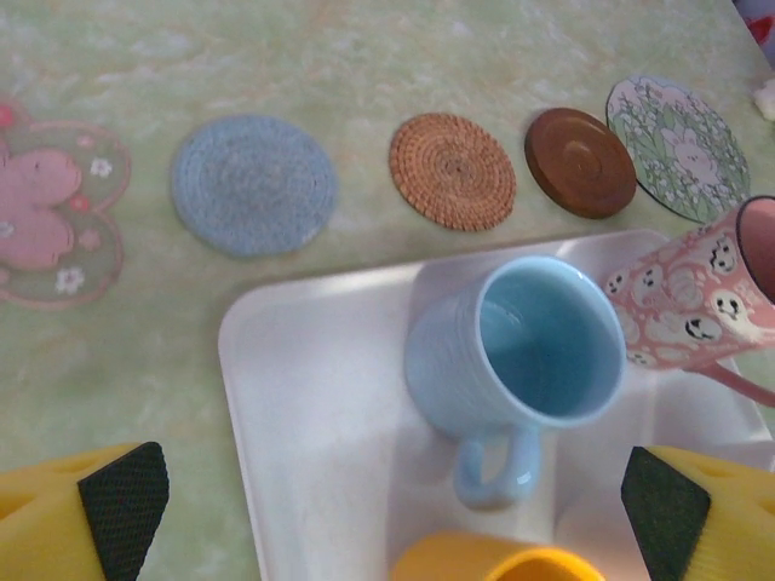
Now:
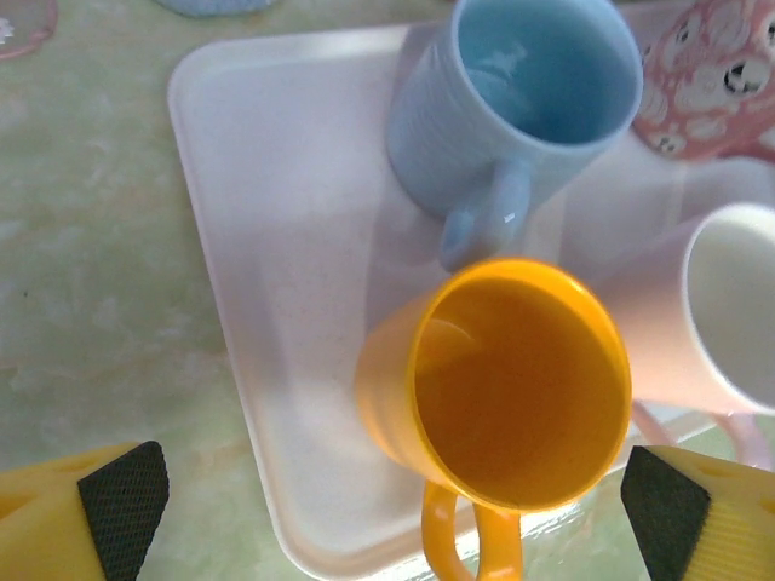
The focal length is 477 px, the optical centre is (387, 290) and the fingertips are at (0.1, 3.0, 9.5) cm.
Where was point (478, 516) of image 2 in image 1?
out of view
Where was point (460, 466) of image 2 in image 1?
out of view
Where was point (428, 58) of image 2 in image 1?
[448, 322]
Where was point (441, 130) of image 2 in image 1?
[461, 389]
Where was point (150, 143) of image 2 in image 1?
[198, 378]
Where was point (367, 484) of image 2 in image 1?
out of view
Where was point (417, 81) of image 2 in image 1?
[436, 333]
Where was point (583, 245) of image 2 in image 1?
[573, 457]
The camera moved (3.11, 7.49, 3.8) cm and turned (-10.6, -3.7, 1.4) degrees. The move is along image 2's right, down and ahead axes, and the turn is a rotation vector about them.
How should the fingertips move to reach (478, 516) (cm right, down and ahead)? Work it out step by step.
In image 1: out of view, so can't triangulate
Estimated depth ≈ 15.5 cm
Right of the camera = (x − centre x) × depth / focal length = (478 − 387) × 15.5 / 477 = 3.0 cm
Down from the camera = (y − centre y) × depth / focal length = (516 − 290) × 15.5 / 477 = 7.3 cm
From the fingertips = (right, down, depth) − fingertips = (3.0, 7.3, 15.5) − (0.1, 3.0, 9.5) = (2.9, 4.3, 6.0) cm
If I closed now, would that point be between the fingertips? no
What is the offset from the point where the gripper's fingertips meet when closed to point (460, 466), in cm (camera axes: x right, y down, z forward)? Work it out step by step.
In image 1: out of view, so can't triangulate
Estimated depth ≈ 21.2 cm
Right of the camera = (x − centre x) × depth / focal length = (460 − 387) × 21.2 / 477 = 3.2 cm
Down from the camera = (y − centre y) × depth / focal length = (466 − 290) × 21.2 / 477 = 7.8 cm
From the fingertips = (right, down, depth) − fingertips = (3.2, 7.8, 21.2) − (0.1, 3.0, 9.5) = (3.1, 4.8, 11.7) cm
If I closed now, would that point be between the fingertips? no
